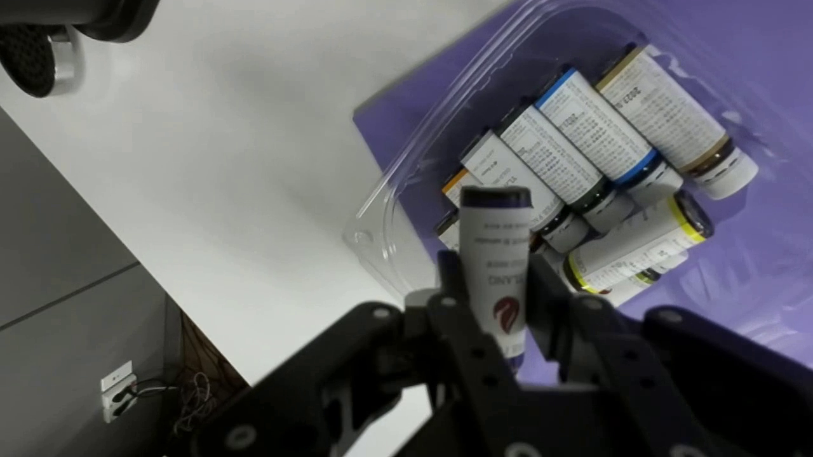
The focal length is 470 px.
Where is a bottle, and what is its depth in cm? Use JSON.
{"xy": [639, 87], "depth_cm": 20.2}
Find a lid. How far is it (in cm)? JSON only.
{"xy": [729, 176], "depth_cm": 20.1}
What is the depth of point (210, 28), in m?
0.332
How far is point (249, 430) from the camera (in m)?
0.082
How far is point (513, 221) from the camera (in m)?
0.155
